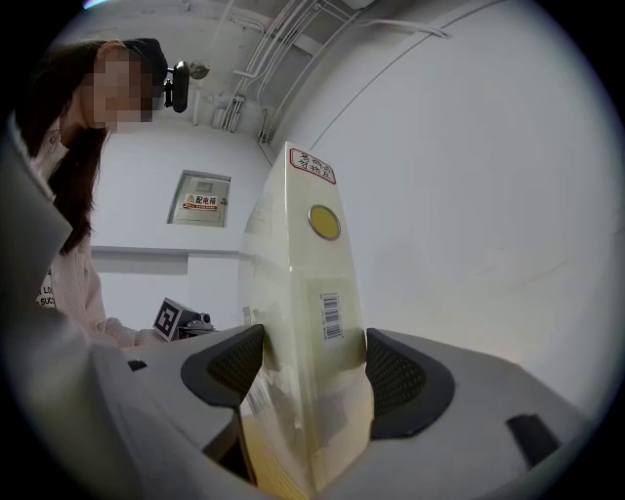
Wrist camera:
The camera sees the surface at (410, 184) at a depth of 47 cm.
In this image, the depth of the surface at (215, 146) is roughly 121 cm.
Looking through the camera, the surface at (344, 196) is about 75 cm away.
